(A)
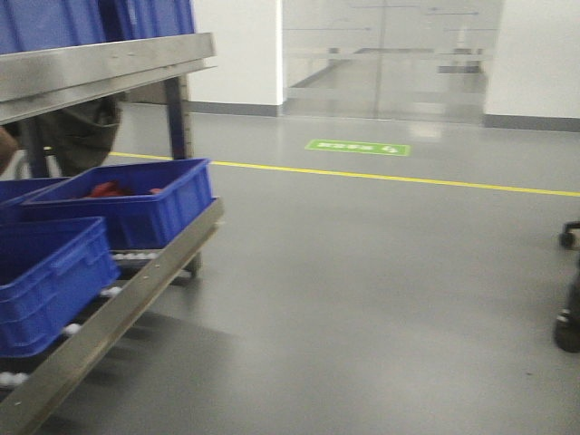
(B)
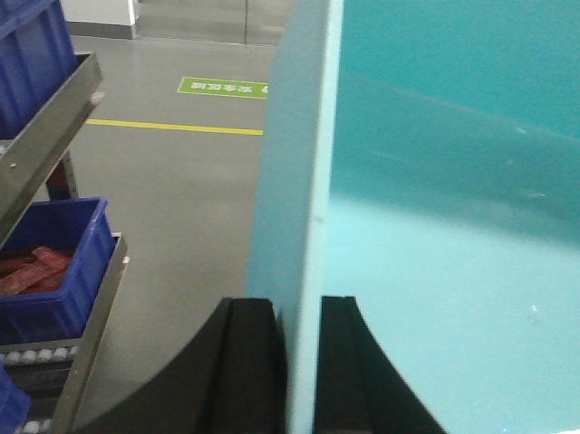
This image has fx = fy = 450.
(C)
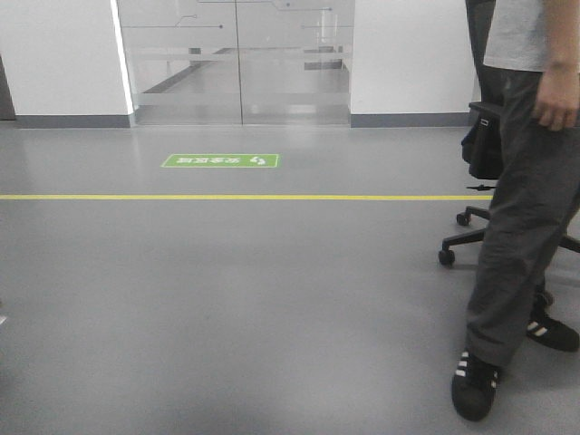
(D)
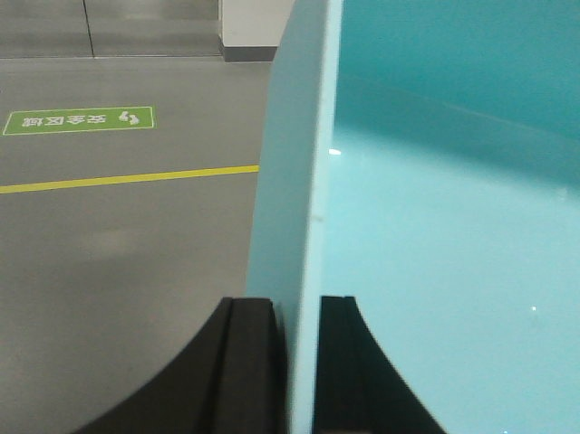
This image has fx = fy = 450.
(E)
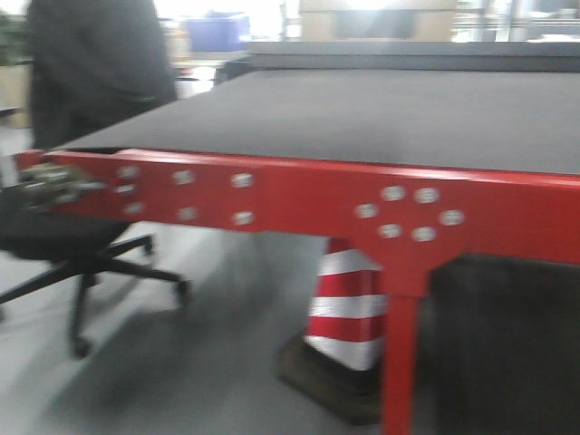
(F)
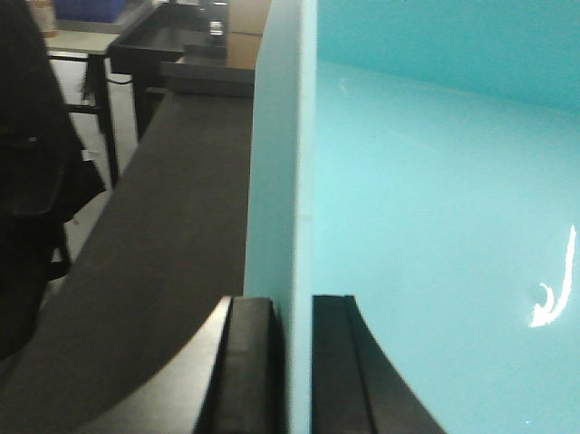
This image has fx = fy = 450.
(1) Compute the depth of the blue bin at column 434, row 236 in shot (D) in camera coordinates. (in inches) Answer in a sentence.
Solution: It's about 8.8 inches away.
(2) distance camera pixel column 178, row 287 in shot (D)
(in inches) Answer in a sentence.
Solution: I'd say 61.0 inches.
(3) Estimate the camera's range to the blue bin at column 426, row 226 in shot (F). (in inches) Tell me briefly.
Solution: Around 8.5 inches.
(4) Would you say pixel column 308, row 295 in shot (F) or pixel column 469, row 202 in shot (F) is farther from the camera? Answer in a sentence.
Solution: Pixel column 469, row 202 in shot (F) is further.
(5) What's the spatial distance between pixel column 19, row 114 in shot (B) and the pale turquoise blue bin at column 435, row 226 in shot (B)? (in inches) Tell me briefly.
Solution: About 27.4 inches apart.
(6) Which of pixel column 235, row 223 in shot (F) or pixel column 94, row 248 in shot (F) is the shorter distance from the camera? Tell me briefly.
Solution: Looks like pixel column 94, row 248 in shot (F).
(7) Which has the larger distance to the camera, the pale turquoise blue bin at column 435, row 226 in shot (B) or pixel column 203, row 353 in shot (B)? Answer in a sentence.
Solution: It would be the pale turquoise blue bin at column 435, row 226 in shot (B).
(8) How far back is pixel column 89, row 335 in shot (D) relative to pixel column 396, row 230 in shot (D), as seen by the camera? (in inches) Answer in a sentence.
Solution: Depth difference is 43.7 inches.
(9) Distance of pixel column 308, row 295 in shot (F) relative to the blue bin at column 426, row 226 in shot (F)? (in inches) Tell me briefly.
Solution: Somewhere around 5.6 inches.
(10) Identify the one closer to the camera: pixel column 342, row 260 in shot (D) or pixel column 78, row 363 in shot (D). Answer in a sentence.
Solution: Pixel column 342, row 260 in shot (D) is closer to the camera.
